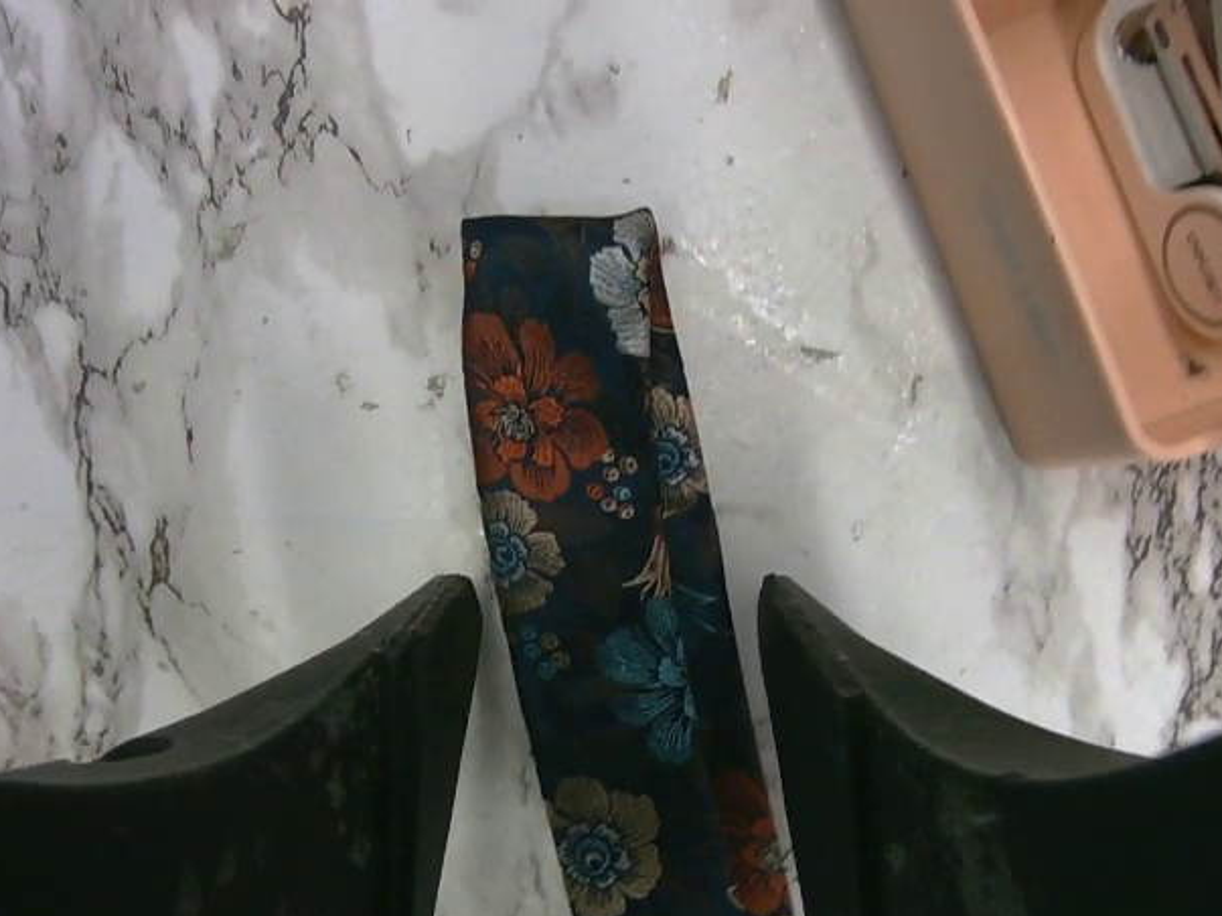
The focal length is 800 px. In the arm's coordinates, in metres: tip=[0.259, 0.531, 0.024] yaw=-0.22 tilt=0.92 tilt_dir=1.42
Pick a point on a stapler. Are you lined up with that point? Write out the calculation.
Stapler: pixel (1180, 75)
Spot straight below the gripper: (613, 596)
Error right in the picture ≈ 0.097 m
Error up in the picture ≈ 0.085 m
Picture right, in the arm's axes = (cos(yaw), sin(yaw)) = (cos(-0.22), sin(-0.22)) = (0.976, -0.218)
Picture up, in the arm's axes = (-sin(yaw), cos(yaw)) = (0.218, 0.976)
Move = error right * picture right + error up * picture up = 0.097 * (0.976, -0.218) + 0.085 * (0.218, 0.976) = (0.113, 0.062) m
Goal = tip + move = (0.259, 0.531) + (0.113, 0.062) = (0.372, 0.593) m
Distance to move = sqrt(0.113^2 + 0.062^2) = 0.129 m
Lined up (within 0.02 m)? 0.129 >= 0.02, so no
